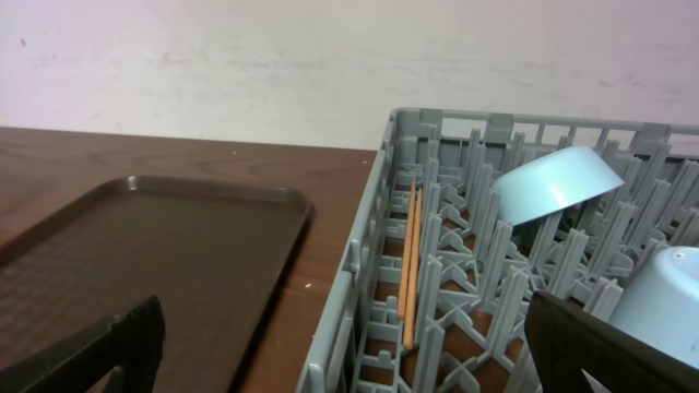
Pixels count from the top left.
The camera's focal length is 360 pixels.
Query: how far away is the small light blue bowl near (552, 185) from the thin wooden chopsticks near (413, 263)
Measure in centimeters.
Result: 13.8
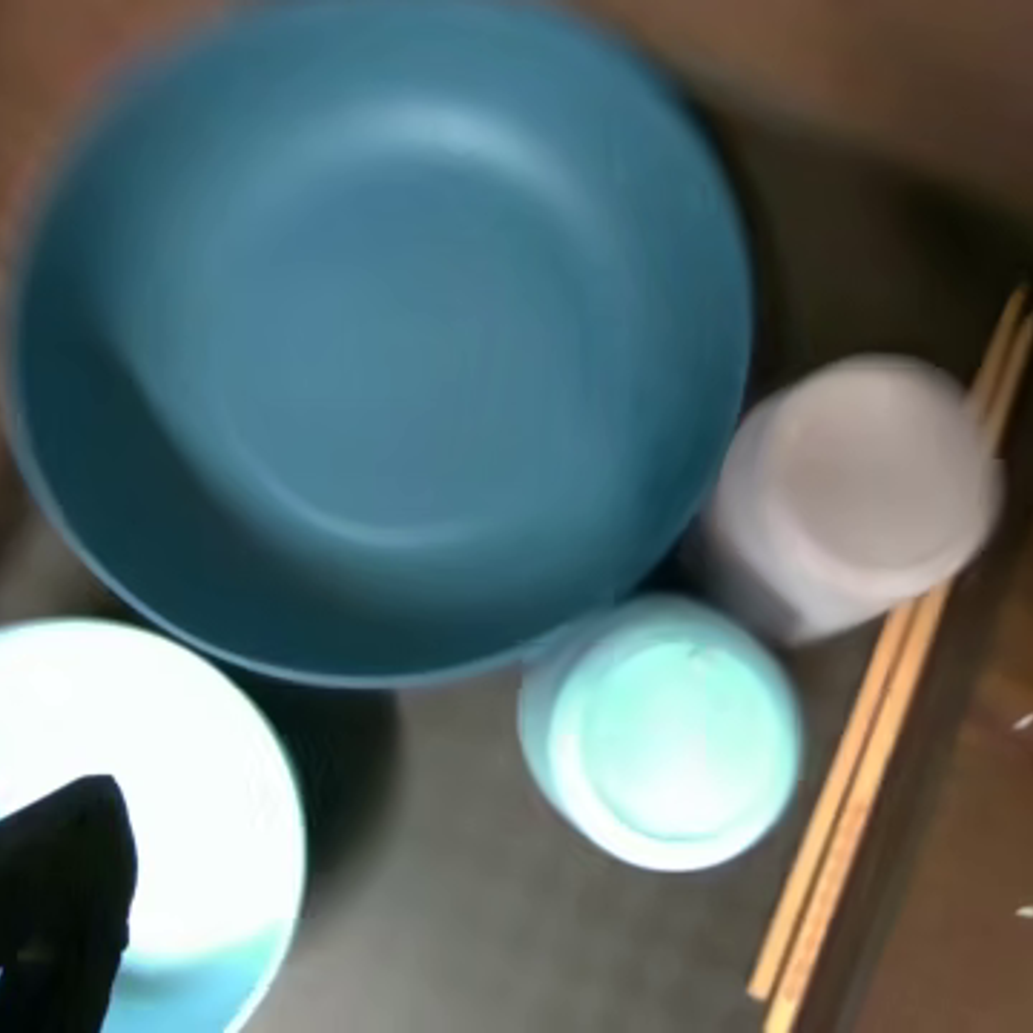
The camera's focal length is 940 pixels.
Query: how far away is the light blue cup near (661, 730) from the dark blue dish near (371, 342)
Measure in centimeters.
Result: 16.4
